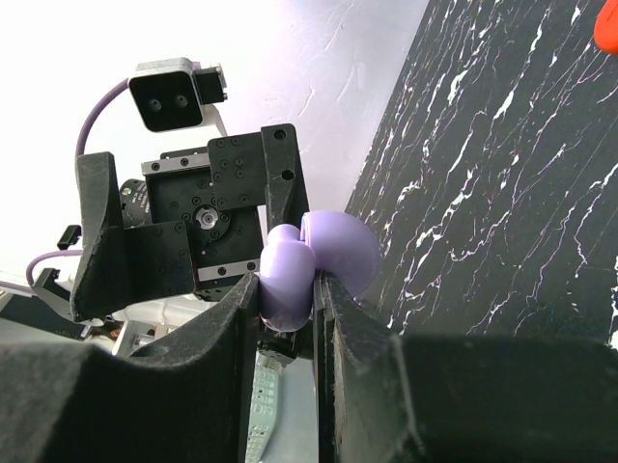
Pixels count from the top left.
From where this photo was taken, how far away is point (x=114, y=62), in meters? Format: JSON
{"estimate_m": 0.684}
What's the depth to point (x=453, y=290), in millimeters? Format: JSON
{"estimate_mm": 347}
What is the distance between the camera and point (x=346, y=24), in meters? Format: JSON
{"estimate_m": 0.681}
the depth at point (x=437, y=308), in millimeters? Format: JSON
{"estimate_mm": 362}
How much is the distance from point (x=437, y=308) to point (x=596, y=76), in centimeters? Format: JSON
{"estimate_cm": 22.0}
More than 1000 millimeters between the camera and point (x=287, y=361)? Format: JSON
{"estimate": false}
